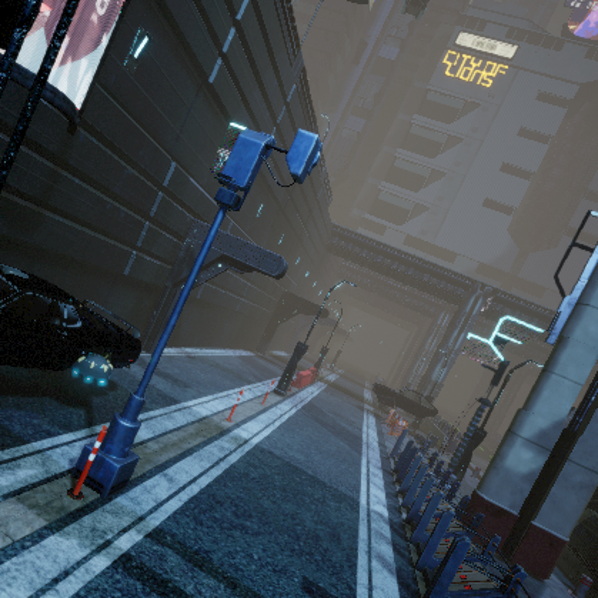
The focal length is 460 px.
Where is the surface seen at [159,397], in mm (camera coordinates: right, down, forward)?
(-3597, 2526, 11102)

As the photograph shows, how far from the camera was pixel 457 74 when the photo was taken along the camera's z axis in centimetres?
8181

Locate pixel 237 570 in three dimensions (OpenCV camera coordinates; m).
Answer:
(-0.81, 3.52, 5.60)

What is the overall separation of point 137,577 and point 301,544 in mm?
3344

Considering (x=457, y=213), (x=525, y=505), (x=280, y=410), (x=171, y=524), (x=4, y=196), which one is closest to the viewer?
(x=171, y=524)

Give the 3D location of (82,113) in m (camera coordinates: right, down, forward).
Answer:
(-4.20, -3.55, 8.58)

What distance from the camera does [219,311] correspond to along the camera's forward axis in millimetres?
22740

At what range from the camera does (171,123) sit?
12618 mm

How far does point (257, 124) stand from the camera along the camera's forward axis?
17.5 meters

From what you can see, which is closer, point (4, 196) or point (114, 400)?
point (4, 196)

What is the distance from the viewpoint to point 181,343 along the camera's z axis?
19.8 meters

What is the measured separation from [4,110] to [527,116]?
8632cm

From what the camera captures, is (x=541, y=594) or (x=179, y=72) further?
(x=179, y=72)

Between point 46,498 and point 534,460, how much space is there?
36.9 ft

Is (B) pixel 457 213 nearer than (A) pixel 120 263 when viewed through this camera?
No

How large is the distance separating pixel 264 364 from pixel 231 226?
37.2ft

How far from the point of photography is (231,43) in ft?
44.4

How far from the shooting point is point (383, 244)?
131ft

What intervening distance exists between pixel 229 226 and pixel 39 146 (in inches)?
425

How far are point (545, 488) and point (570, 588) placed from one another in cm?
310

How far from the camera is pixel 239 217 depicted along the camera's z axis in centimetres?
2007

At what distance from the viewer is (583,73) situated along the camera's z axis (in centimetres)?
7946

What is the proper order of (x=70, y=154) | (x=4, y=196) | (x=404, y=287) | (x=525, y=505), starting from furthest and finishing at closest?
(x=404, y=287) → (x=525, y=505) → (x=70, y=154) → (x=4, y=196)
